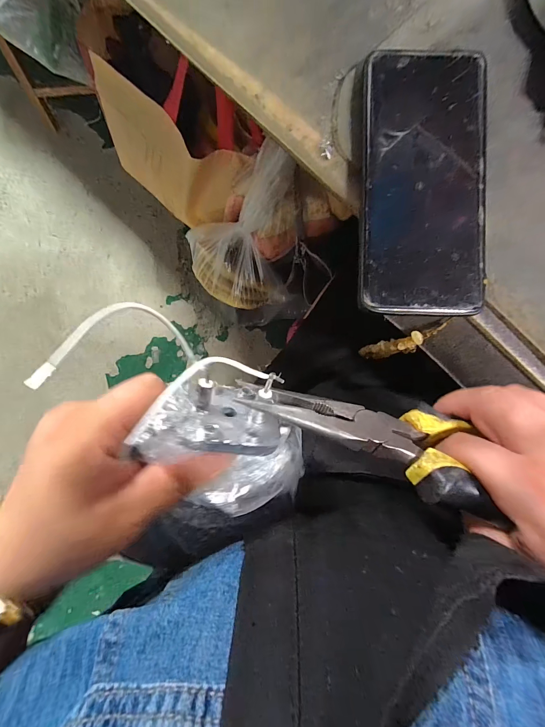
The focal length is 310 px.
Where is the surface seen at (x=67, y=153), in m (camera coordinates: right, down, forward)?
(-0.668, -0.682, 1.010)

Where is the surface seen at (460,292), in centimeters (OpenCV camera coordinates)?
(11.5, -4.3, 19.0)

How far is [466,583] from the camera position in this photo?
0.101 meters

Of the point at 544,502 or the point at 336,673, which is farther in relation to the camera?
the point at 544,502

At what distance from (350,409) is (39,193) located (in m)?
1.311

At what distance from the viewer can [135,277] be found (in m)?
1.007

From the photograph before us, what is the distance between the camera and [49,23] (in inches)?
15.10

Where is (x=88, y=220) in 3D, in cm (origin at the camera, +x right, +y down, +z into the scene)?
(-60.3, -46.8, 101.6)

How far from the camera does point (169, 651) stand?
0.380ft

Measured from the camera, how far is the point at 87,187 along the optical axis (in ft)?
3.332

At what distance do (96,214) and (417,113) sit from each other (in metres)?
1.109

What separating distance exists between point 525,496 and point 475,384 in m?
0.121

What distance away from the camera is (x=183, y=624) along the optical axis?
0.393 ft

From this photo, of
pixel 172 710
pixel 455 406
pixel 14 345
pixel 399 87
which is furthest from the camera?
pixel 14 345

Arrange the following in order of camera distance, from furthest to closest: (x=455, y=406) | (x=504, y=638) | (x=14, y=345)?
(x=14, y=345) → (x=455, y=406) → (x=504, y=638)

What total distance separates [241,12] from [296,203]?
20.9cm

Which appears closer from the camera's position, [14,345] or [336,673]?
[336,673]

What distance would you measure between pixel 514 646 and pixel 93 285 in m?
1.167

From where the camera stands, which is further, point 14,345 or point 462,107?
point 14,345

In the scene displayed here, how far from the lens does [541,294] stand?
0.204m

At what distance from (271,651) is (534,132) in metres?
0.327

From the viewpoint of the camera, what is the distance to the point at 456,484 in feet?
0.471

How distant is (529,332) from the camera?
199mm
